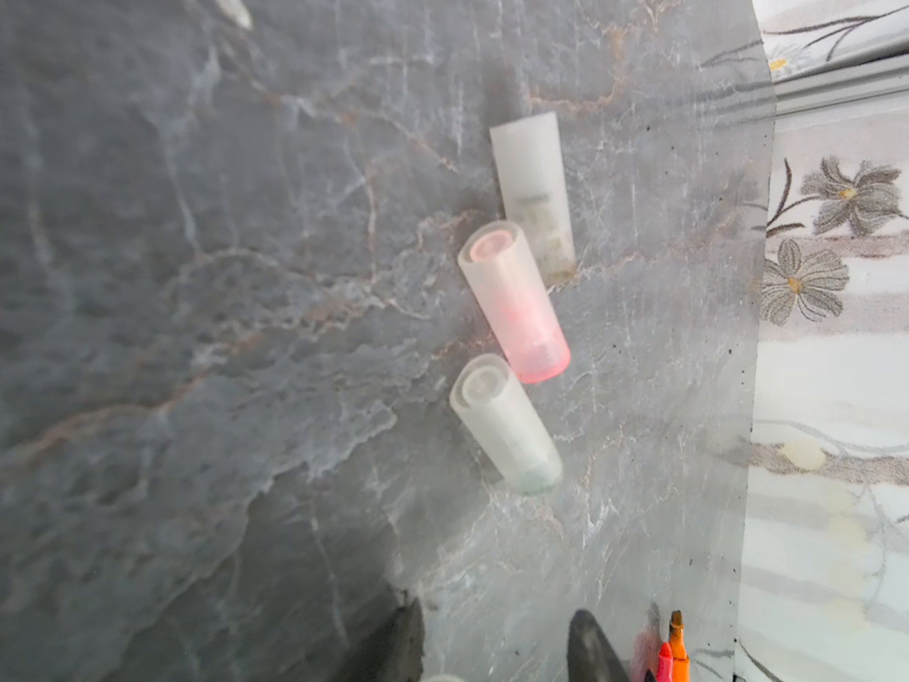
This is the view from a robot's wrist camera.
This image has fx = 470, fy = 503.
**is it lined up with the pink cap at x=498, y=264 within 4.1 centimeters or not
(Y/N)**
N

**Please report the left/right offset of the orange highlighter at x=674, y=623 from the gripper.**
Right 11.1 centimeters

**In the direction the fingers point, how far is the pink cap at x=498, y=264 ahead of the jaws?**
3.3 centimeters

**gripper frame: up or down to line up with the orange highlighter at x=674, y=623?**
Down

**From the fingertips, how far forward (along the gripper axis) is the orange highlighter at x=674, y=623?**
11.5 centimeters

